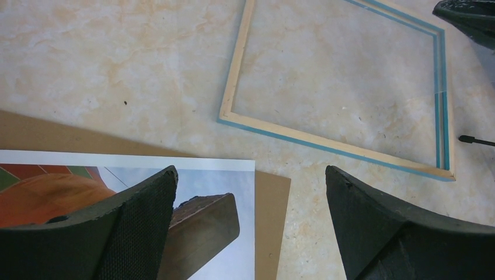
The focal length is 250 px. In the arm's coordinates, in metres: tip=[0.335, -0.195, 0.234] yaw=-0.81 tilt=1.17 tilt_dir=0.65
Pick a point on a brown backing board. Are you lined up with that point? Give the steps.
Brown backing board: pixel (28, 133)
Going straight down, the gripper lands at: (212, 196)
Offset right in the image ≈ -0.228 m
Offset up in the image ≈ 0.069 m
Image right, in the arm's axes = (cos(yaw), sin(yaw)) = (cos(-0.81), sin(-0.81)) = (0.689, -0.724)
Image up, in the arm's axes = (-sin(yaw), cos(yaw)) = (0.724, 0.689)
Move = offset right × image right + offset up × image up = -0.228 × (0.689, -0.724) + 0.069 × (0.724, 0.689) = (-0.107, 0.213) m
Goal = tip + move = (0.335, -0.195) + (-0.107, 0.213) = (0.228, 0.018) m
Length of the move = √((-0.107)² + 0.213²) = 0.238 m
Lined up (within 0.02 m)? 0.238 ≥ 0.02, so no
